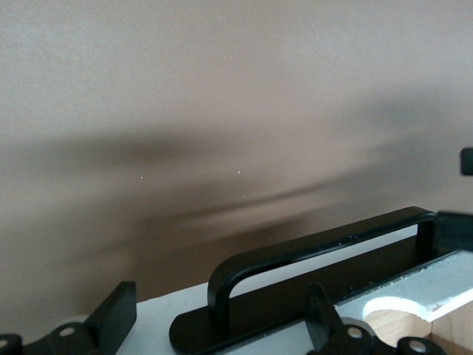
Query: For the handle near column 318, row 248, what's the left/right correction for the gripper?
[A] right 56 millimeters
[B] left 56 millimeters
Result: [A] right 56 millimeters
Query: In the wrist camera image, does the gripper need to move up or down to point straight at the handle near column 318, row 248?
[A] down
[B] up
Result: [B] up
